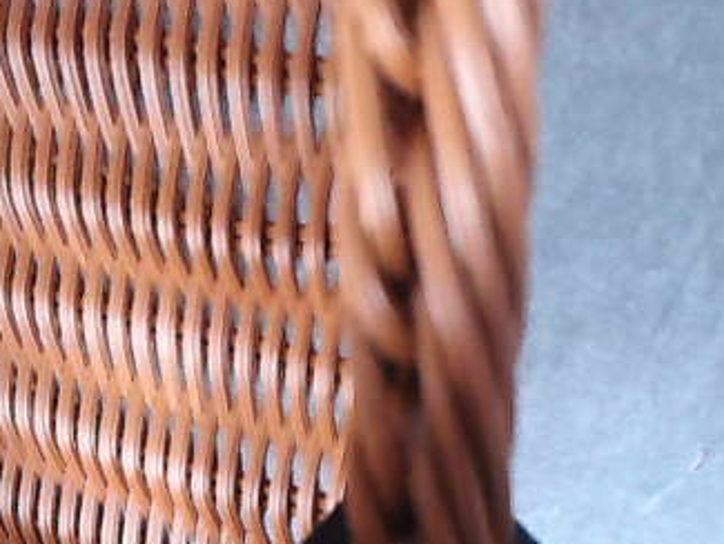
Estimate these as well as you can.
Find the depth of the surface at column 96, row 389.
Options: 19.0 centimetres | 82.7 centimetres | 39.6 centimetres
19.0 centimetres
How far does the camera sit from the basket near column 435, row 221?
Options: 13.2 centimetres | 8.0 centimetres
8.0 centimetres
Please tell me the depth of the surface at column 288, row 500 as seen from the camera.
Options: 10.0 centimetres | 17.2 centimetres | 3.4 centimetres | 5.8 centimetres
17.2 centimetres
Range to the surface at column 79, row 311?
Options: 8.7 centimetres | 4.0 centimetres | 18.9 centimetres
18.9 centimetres
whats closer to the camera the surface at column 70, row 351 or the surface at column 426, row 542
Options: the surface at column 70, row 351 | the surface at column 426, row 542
the surface at column 426, row 542
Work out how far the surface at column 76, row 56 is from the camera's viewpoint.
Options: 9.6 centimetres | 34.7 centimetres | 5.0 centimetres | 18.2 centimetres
18.2 centimetres
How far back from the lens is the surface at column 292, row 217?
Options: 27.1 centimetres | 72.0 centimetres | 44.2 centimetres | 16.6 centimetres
16.6 centimetres
